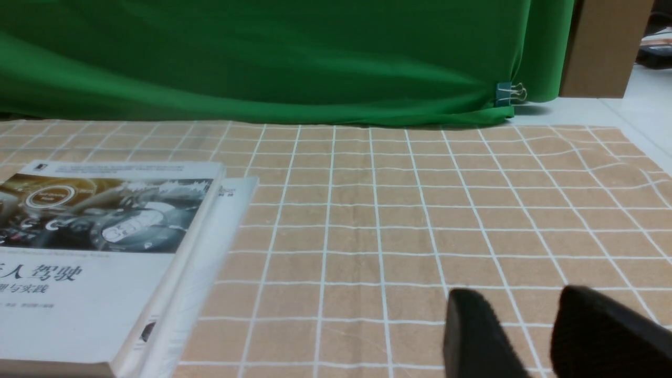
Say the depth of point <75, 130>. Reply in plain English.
In this image, the depth of point <75, 130> is roughly 59.2 cm.

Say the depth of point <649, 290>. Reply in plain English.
In this image, the depth of point <649, 290> is roughly 34.7 cm.

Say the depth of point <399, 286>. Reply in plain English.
In this image, the depth of point <399, 286> is roughly 34.8 cm.

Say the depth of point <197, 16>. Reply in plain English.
In this image, the depth of point <197, 16> is roughly 59.0 cm.

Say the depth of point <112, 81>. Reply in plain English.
In this image, the depth of point <112, 81> is roughly 63.0 cm.

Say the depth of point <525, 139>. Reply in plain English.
In this image, the depth of point <525, 139> is roughly 56.4 cm.

